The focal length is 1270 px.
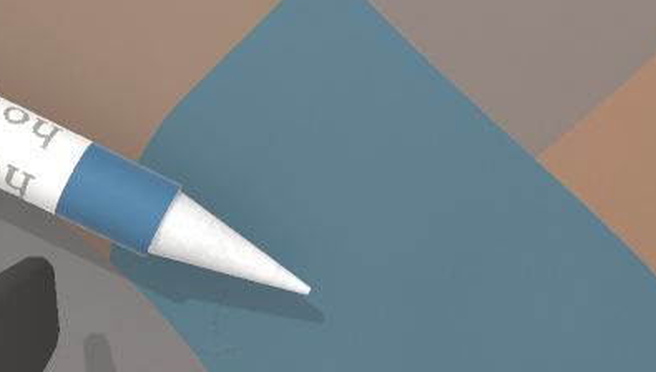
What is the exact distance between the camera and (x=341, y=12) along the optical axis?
0.562 ft

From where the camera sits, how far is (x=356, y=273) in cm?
18.2

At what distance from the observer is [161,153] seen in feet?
0.588

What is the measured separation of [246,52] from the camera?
0.571 ft

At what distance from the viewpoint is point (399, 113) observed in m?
0.175

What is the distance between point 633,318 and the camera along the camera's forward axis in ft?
0.591

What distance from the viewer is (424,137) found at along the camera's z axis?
0.175m

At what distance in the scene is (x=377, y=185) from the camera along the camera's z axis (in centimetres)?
17.8

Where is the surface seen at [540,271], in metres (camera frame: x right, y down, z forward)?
(0.030, 0.012, 0.179)

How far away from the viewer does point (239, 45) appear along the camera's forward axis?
0.174 m
